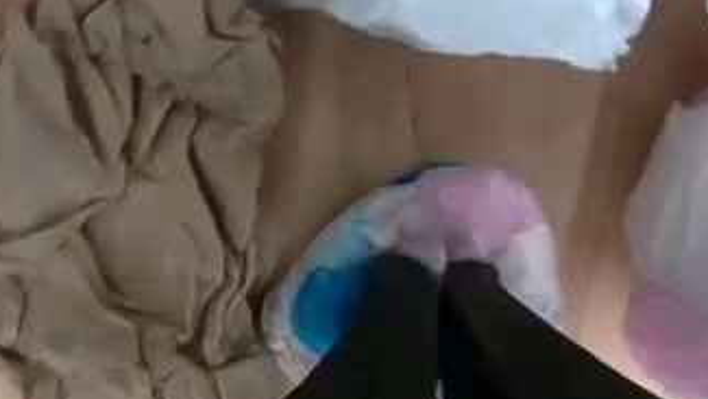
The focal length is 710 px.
**Question:** How far away from the viewer does the pink-blue wad near (421,240) sit? Roughly is fine.
**Answer:** 11 centimetres

**Question:** Estimate, in the real 3D scene, the distance from the pink-blue wad near (421,240) to point (574,103). Roughly is fine.
**Answer:** 3 centimetres

**Question:** I need to know which is nearer the camera, point (456,25) or point (473,230).
**Answer:** point (456,25)

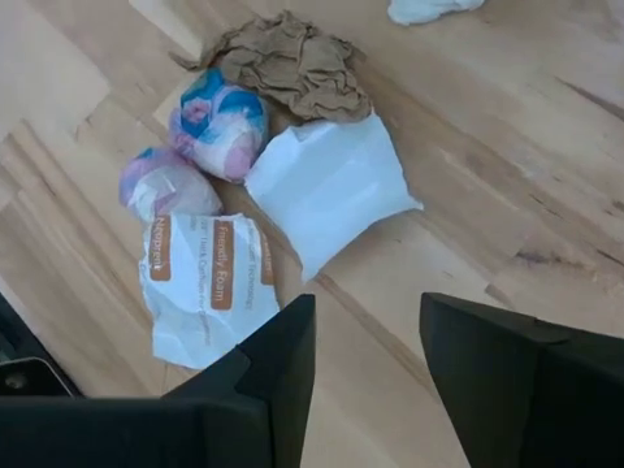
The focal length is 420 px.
**Question:** How far away from the viewer does the printed white wrapper near (208,282) sit? Roughly is fine.
**Answer:** 20 centimetres

**Question:** Estimate, in the real 3D scene, the distance from the brown paper wad near (294,64) to the plain white wrapper near (329,186). Roughly is fine.
**Answer:** 7 centimetres

**Question:** I need to know which is nearer the camera, the plain white wrapper near (329,186) or point (86,267).
**Answer:** the plain white wrapper near (329,186)

